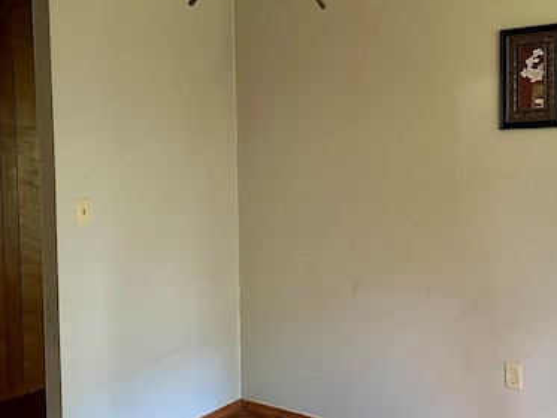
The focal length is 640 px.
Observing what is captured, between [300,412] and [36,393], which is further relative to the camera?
[36,393]

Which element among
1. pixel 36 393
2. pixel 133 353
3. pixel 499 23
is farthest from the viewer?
pixel 36 393

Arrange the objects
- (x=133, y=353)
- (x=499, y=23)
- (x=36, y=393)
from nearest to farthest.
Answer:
(x=499, y=23)
(x=133, y=353)
(x=36, y=393)

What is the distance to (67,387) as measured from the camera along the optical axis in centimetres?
267

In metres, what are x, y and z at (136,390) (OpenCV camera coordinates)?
(-0.64, 0.82, 2.96)

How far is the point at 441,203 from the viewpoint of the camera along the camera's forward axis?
8.83 ft

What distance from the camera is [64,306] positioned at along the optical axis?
8.68 ft

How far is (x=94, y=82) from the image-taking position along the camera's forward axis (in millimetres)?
2704

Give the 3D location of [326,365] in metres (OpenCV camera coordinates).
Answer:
(0.24, 0.76, 3.13)

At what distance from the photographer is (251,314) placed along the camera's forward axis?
3394mm

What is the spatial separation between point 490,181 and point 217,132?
4.62 feet

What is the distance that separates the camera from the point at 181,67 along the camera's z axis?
3.07 metres

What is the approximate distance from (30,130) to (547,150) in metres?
2.85

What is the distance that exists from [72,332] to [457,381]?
1625mm

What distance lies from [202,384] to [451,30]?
2.08 meters

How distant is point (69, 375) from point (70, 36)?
1370mm

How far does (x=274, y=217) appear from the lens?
3252 mm

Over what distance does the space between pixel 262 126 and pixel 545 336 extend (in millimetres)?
1667

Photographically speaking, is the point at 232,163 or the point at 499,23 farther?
the point at 232,163

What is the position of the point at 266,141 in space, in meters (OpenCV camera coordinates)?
(-0.06, -0.35, 3.24)

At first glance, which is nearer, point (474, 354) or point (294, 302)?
point (474, 354)

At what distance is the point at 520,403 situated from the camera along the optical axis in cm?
255

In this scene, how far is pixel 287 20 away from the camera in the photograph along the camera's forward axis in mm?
3095
